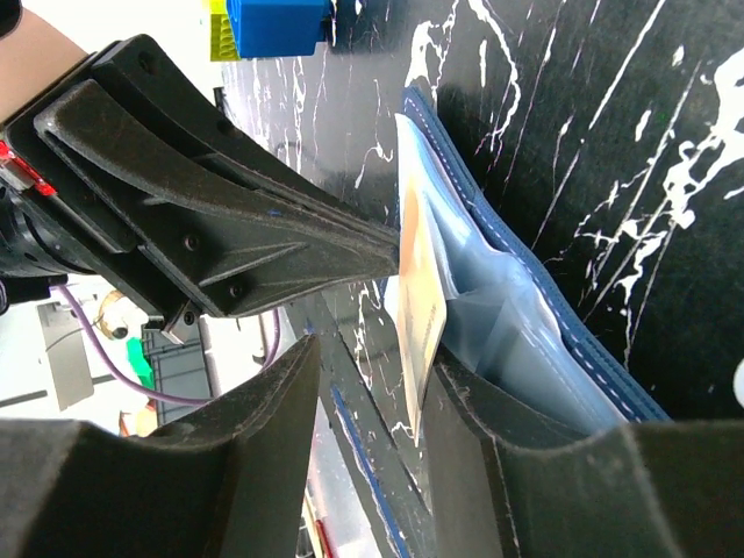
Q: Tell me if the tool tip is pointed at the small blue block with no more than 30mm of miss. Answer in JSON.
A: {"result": false}
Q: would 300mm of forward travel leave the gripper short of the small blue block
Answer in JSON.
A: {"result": false}
